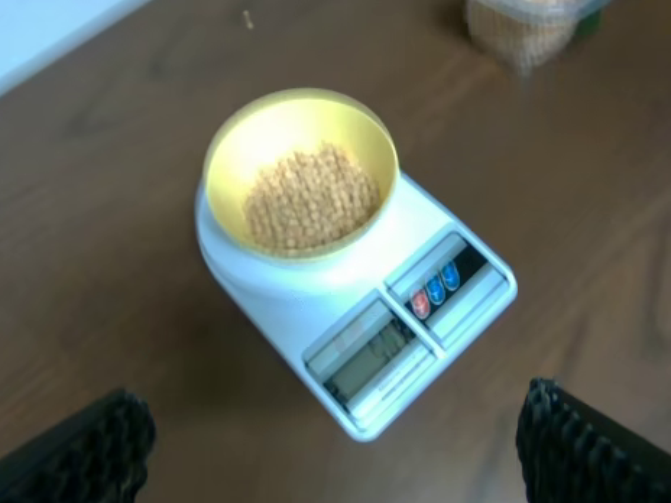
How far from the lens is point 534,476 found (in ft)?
0.300

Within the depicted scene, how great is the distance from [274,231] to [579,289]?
21.6 cm

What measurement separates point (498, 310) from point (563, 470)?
241 mm

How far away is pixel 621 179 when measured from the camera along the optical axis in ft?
1.196

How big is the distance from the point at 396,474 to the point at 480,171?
0.235 meters

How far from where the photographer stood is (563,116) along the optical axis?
0.397 metres

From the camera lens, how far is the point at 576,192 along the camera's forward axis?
0.362m

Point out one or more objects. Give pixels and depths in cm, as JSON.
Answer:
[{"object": "scale", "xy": [368, 328], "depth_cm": 30.6}]

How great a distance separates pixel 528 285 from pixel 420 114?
0.573 ft

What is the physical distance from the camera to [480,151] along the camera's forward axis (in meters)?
0.387

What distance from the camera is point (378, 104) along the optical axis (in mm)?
418

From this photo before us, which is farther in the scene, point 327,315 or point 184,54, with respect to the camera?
point 184,54

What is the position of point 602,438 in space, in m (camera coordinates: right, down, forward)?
(0.041, 0.029, 0.072)

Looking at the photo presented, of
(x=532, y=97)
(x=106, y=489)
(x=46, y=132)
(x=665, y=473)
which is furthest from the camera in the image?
(x=46, y=132)

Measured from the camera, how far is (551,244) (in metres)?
0.344

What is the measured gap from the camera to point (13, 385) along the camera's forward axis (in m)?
0.329

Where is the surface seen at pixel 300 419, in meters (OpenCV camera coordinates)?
(-0.023, 0.109, 0.304)

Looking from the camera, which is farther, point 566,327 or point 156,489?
point 566,327
